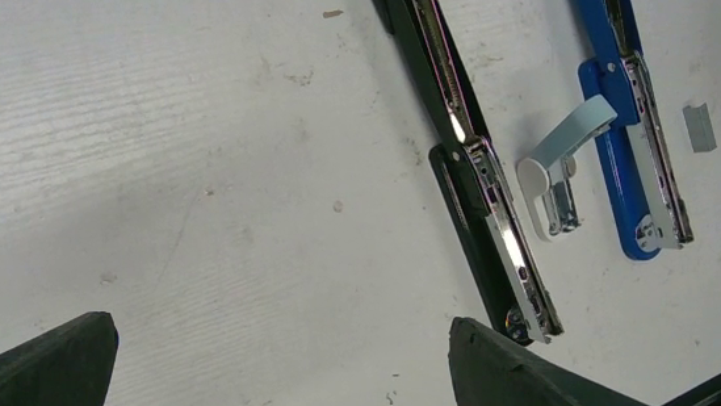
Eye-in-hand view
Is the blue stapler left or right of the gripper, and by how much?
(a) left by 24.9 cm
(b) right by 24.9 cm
(b)
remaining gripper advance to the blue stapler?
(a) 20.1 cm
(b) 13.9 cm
(a)
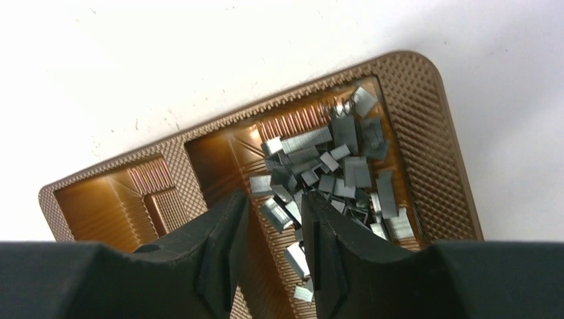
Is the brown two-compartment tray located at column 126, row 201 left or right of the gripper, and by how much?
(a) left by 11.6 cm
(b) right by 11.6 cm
(a)
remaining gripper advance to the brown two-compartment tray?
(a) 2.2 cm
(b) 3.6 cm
(b)
